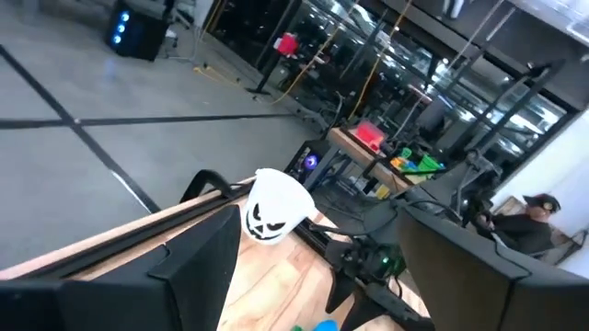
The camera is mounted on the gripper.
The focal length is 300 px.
[request] Between pixel (232, 189) and pixel (317, 125), which is further from where the shot was taken?
[reply] I'd go with pixel (317, 125).
[request] Compare the depth of pixel (98, 201) and pixel (110, 43); which is closer to the camera?
[reply] Pixel (98, 201) is nearer the lens.
[request] Which one is more in the foreground, pixel (198, 308) or pixel (109, 159)?
[reply] I'd say pixel (198, 308).
[request] At what distance from the camera does pixel (19, 121) appear in m?
[reply] Close to 1.67 metres.
[request] How long would a straight line from pixel (198, 308) to pixel (19, 121) be in m?
[reply] My estimate is 2.24 metres.
[request] For the log: distance between pixel (232, 189) and pixel (317, 125) in m?
[reply] About 4.36 metres.
